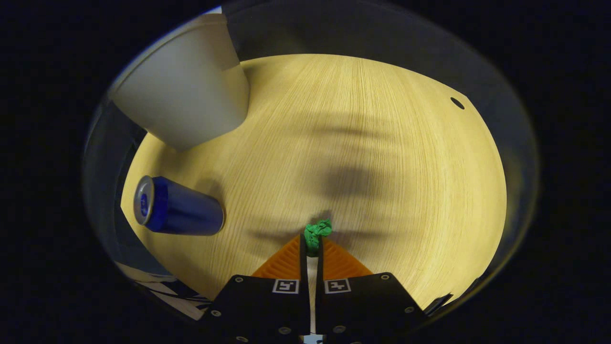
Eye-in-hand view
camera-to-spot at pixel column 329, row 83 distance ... 27.3 cm
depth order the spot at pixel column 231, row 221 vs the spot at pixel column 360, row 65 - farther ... The spot at pixel column 360, row 65
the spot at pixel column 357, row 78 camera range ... 27.2 cm
